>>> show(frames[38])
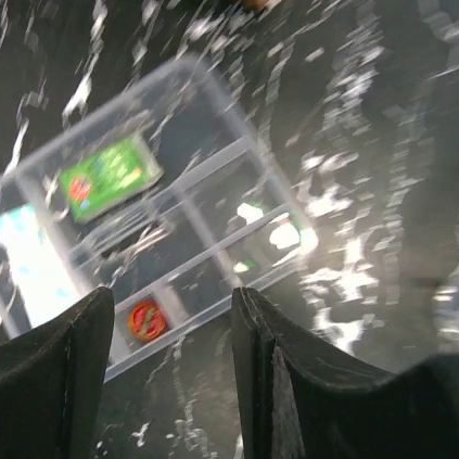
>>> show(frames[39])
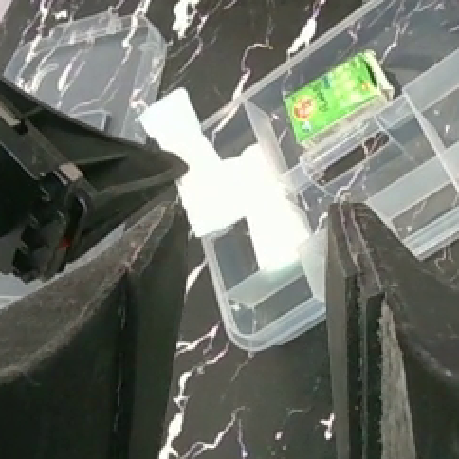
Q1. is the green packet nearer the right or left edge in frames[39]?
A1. Right.

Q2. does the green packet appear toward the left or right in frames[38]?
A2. Left.

